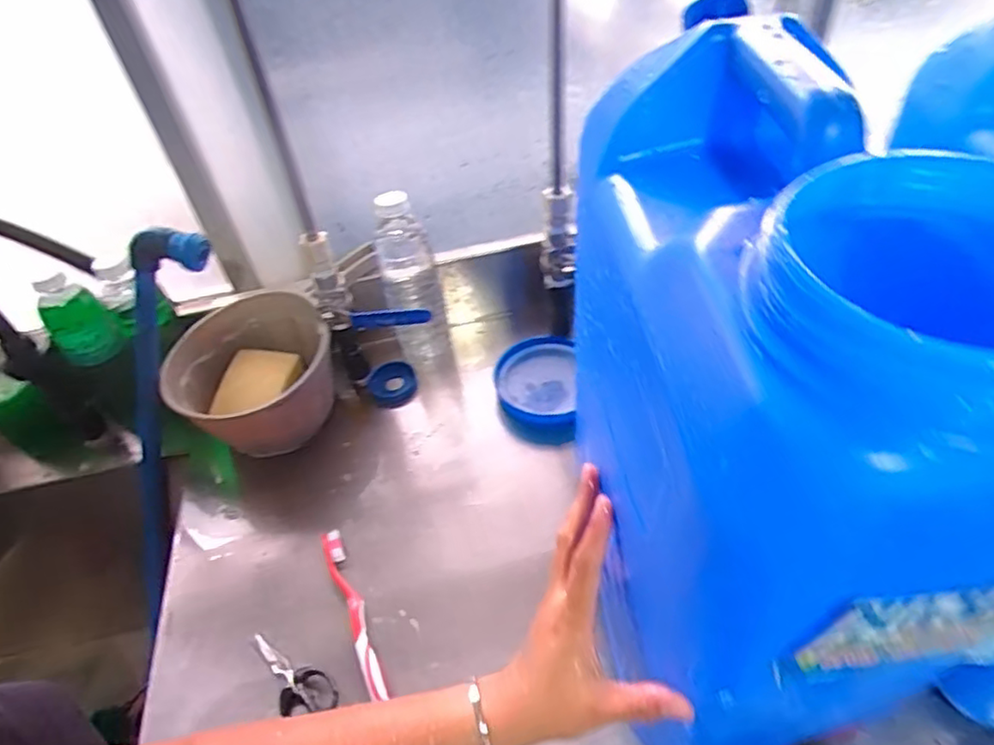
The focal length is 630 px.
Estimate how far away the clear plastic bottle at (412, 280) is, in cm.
73.2
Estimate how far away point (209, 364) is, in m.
0.67
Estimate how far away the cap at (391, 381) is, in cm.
75.9
